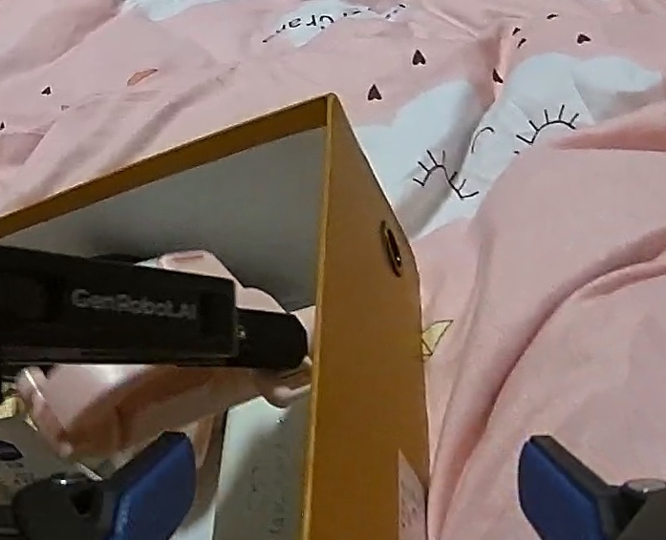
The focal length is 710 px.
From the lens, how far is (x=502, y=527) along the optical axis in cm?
22.3

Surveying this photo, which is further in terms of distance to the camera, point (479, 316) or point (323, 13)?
point (323, 13)

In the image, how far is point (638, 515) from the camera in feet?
0.28

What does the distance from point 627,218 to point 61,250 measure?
28.8 cm

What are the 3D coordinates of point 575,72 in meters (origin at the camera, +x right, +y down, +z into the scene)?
(0.160, -0.132, 0.447)

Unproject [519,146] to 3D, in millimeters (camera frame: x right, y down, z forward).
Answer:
(122, -82, 460)

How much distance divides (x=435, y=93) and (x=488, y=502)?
33.0 cm

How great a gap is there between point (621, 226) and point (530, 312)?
0.06m

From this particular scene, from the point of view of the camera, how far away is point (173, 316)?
163 millimetres

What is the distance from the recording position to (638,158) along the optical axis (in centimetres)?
33.8

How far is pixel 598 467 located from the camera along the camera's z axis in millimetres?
198

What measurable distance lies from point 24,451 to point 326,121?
0.595ft

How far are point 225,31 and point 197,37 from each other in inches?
1.30

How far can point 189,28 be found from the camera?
79.4 cm

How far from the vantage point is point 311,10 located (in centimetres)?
75.7

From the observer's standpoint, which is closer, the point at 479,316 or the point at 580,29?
the point at 479,316

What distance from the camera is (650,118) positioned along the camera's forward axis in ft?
1.22

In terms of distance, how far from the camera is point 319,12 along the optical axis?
0.75 meters

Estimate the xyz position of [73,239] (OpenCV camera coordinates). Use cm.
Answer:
(-13.8, -1.6, 36.6)

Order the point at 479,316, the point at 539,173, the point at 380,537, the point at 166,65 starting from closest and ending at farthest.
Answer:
the point at 380,537 → the point at 479,316 → the point at 539,173 → the point at 166,65

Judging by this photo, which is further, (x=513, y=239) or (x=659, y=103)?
(x=659, y=103)

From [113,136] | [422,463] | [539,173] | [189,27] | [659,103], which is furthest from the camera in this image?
[189,27]

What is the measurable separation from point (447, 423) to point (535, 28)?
37.5cm
